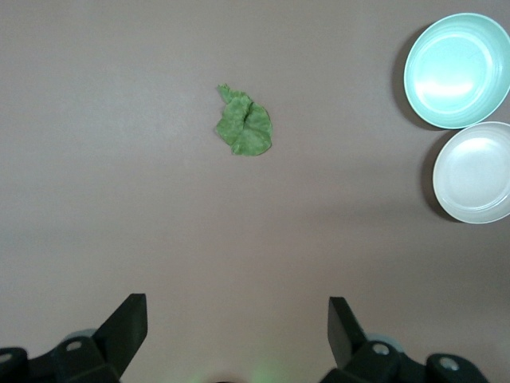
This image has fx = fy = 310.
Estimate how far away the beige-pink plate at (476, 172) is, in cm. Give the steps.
Actual span: about 18.9 cm
Opposite edges: (471, 127), (471, 223)
Apparent span = 223 - 127 = 96 px
Distance = focal length * actual span / apparent span = 310 * 18.9 / 96 = 61.0 cm
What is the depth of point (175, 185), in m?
0.624
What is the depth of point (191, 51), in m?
0.577
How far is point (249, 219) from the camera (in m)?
0.636
